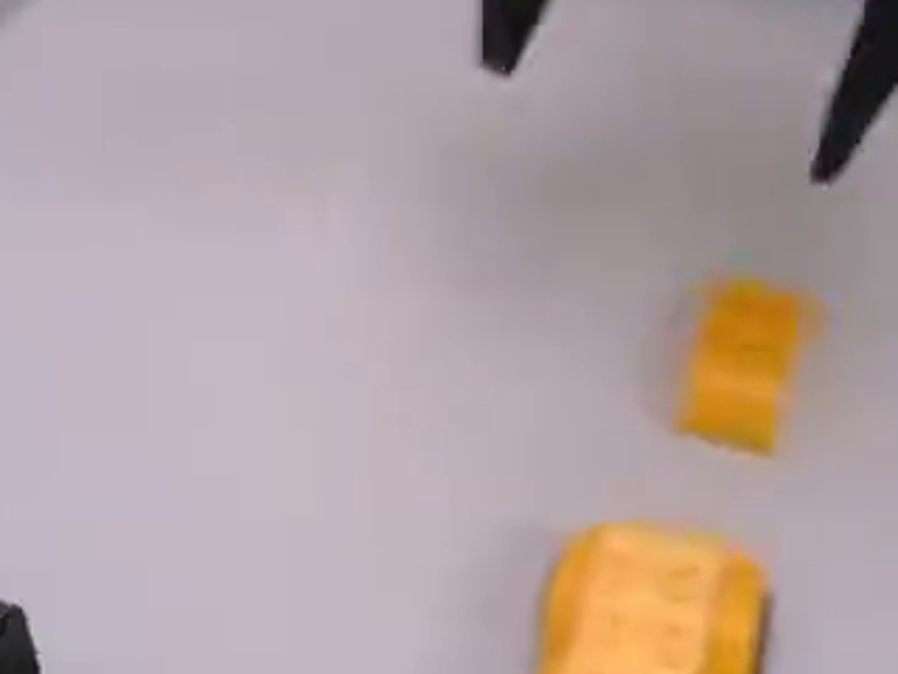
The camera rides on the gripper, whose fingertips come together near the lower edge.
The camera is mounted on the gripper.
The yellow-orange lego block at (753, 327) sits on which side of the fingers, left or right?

right

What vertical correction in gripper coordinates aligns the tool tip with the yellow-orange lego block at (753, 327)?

9.9 cm down

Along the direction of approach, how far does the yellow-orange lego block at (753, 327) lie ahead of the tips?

~23.3 cm

